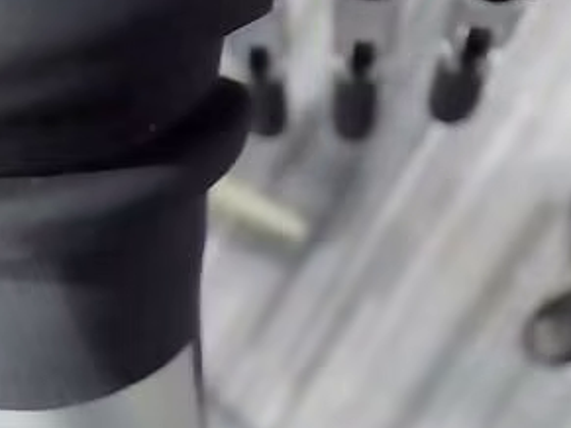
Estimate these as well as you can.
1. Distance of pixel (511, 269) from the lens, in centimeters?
61
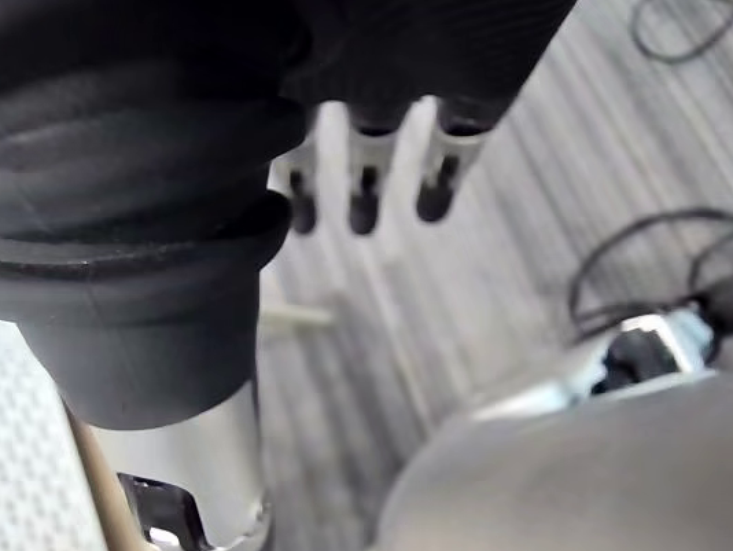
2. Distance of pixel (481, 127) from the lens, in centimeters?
11
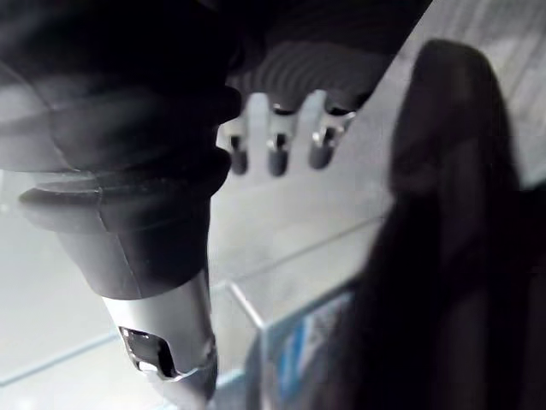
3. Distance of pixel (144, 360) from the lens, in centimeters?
7
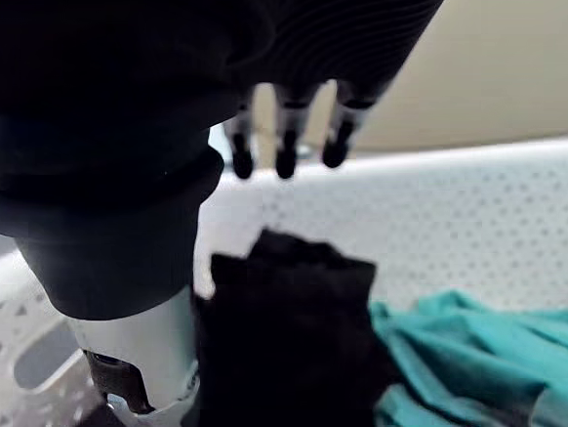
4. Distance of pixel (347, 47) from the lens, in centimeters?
7
